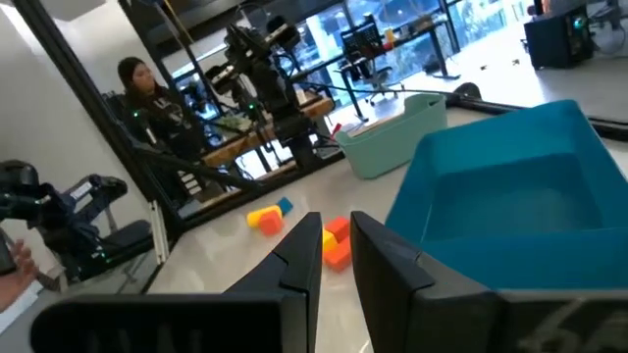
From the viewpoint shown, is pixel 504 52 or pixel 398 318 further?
pixel 504 52

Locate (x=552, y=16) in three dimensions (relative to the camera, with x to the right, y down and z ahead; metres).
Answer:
(2.114, -1.396, 2.777)

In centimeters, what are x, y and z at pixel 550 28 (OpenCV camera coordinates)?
(211.9, -129.7, 280.6)

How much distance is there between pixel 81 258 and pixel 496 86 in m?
3.67

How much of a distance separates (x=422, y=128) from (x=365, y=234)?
500 mm

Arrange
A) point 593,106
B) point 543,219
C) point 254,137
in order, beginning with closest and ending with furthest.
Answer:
1. point 543,219
2. point 254,137
3. point 593,106

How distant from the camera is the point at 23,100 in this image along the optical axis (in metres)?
2.11

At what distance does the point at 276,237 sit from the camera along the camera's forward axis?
541 millimetres

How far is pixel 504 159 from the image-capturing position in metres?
0.43

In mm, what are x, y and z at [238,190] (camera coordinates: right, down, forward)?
(-186, 39, 815)

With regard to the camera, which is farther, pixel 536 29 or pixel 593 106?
pixel 536 29

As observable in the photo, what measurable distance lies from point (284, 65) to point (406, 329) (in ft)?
1.98

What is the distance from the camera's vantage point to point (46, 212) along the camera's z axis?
69.4cm

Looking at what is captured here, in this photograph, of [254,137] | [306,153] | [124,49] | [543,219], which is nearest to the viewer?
[543,219]

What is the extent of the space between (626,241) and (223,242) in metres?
0.57

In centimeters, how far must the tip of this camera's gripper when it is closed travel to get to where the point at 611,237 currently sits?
19.8

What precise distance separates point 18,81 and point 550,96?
12.623 feet

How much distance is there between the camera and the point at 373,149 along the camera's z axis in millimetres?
542

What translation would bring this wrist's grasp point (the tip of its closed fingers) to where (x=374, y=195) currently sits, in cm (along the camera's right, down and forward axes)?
(9.1, 1.5, 41.2)

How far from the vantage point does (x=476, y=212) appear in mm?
372

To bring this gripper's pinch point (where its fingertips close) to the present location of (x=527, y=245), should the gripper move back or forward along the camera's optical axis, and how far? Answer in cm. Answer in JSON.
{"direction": "forward", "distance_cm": 11.2}

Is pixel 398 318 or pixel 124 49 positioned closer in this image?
pixel 398 318

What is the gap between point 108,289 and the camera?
69.1 centimetres

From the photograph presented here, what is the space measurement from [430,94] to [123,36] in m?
2.50

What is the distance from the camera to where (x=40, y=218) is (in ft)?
2.27

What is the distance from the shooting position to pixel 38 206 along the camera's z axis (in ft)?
2.21

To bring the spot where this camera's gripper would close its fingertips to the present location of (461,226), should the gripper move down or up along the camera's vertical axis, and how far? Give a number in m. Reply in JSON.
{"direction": "down", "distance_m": 0.039}
